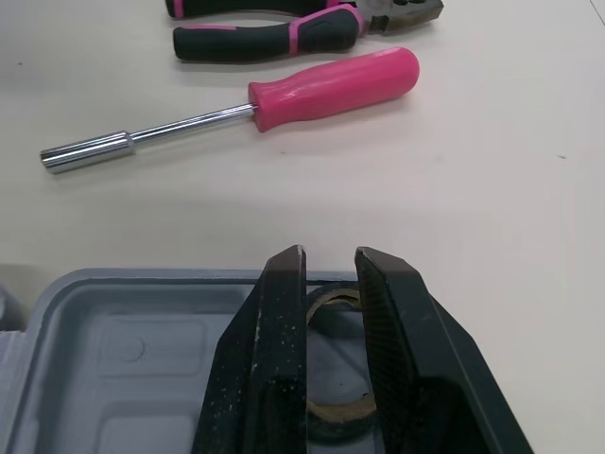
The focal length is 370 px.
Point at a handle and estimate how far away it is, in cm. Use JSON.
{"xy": [324, 90], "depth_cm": 16.6}
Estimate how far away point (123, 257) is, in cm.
13.9
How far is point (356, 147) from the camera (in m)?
0.18
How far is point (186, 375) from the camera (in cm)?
11.7
